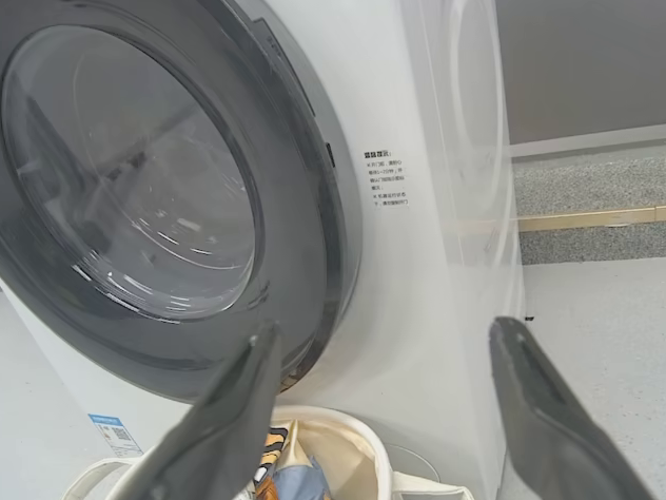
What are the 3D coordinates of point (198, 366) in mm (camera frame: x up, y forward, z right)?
(-128, 583, -147)

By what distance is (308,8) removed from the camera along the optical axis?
0.39 m

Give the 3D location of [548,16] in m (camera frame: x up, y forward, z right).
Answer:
(0.532, 1.142, 0.487)

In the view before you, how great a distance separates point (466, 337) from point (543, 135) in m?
0.94

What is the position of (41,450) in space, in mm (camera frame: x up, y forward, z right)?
(-387, 1038, -559)

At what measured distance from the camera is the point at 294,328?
0.49 m

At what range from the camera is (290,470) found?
21.55 inches

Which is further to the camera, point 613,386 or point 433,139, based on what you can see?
point 613,386

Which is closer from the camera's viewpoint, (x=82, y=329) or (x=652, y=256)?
(x=82, y=329)

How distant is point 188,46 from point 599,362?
2.479 feet

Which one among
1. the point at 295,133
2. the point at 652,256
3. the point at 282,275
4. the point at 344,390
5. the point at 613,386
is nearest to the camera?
the point at 295,133

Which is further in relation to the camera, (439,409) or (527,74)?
(527,74)

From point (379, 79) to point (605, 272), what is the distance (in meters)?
0.83

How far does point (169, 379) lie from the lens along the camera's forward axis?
0.61m

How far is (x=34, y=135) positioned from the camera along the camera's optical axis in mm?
589

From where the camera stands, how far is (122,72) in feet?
1.65

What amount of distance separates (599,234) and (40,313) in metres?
0.98

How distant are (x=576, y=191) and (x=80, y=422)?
1144mm

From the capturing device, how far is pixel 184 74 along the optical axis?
0.42 metres

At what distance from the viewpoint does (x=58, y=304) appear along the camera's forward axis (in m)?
0.64

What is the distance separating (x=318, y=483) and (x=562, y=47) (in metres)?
1.09

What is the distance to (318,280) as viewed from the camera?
1.471 feet

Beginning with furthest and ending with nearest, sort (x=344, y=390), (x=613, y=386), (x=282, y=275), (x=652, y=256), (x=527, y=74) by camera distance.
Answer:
1. (x=527, y=74)
2. (x=652, y=256)
3. (x=613, y=386)
4. (x=344, y=390)
5. (x=282, y=275)
